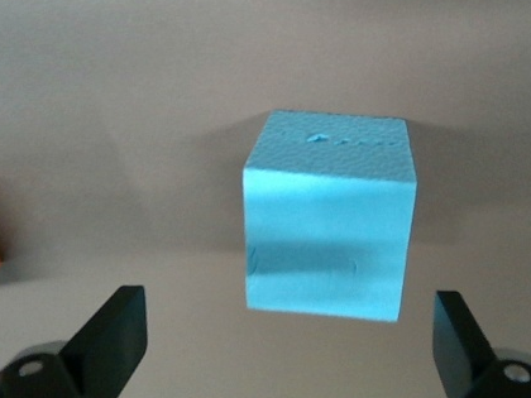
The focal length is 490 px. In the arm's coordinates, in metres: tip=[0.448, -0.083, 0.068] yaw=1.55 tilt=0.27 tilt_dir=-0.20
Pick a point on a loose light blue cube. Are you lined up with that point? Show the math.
Loose light blue cube: at (330, 226)
Spot straight below the gripper: (295, 280)
Gap right in the image ≈ 0.013 m
Gap up in the image ≈ 0.023 m
Image right, in the arm's axes = (cos(yaw), sin(yaw)) = (cos(1.55), sin(1.55)) = (0.021, 1.000)
Image up, in the arm's axes = (-sin(yaw), cos(yaw)) = (-1.000, 0.021)
Move = gap right × image right + gap up × image up = 0.013 × (0.021, 1.000) + 0.023 × (-1.000, 0.021) = (-0.023, 0.013) m
Target = tip + move = (0.448, -0.083) + (-0.023, 0.013) = (0.425, -0.070) m
Distance to move = √((-0.023)² + 0.013²) = 0.026 m
Lined up (within 0.02 m)? 0.026 ≥ 0.02, so no
